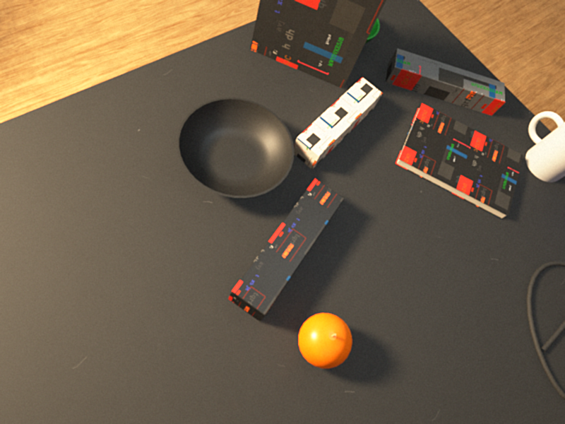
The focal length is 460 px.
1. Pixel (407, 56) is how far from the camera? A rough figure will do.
30 inches.
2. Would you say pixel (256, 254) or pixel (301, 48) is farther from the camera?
Pixel (301, 48).
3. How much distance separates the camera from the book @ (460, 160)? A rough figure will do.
29 inches.
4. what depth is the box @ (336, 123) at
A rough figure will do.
27 inches.
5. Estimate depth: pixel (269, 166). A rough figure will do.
26 inches.
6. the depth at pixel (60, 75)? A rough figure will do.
63 inches.
